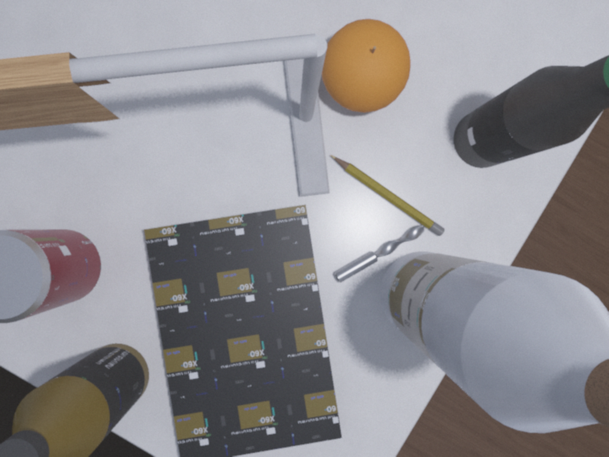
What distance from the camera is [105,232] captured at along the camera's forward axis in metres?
0.483

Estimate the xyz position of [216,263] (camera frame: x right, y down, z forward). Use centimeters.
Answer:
(-8.6, 3.4, 46.3)

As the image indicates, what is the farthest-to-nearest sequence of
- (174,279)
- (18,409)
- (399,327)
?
(174,279) > (399,327) > (18,409)

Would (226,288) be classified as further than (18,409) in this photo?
Yes

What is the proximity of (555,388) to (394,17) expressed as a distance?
0.403 metres

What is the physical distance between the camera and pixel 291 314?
46.5 cm

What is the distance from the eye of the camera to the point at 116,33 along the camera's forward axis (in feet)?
1.583

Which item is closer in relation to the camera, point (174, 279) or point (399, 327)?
point (399, 327)

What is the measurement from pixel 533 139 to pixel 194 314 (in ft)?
1.097

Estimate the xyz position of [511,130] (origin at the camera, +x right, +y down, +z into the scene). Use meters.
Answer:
(0.163, -0.077, 0.372)

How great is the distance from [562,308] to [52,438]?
33.1 centimetres

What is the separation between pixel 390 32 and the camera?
0.420m

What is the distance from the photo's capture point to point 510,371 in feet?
0.761

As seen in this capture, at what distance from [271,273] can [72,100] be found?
23.2 centimetres

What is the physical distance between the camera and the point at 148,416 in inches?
19.07

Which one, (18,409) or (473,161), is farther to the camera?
(473,161)

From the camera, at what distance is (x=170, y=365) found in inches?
18.17

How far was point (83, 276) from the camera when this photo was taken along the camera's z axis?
43.8 centimetres

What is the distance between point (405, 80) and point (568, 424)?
1.025 ft

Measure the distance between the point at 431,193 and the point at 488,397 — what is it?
0.904 feet

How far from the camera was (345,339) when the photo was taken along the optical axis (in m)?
0.490

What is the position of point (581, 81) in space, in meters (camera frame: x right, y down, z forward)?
(0.175, -0.093, 0.301)

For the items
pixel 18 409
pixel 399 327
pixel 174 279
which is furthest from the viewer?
pixel 174 279
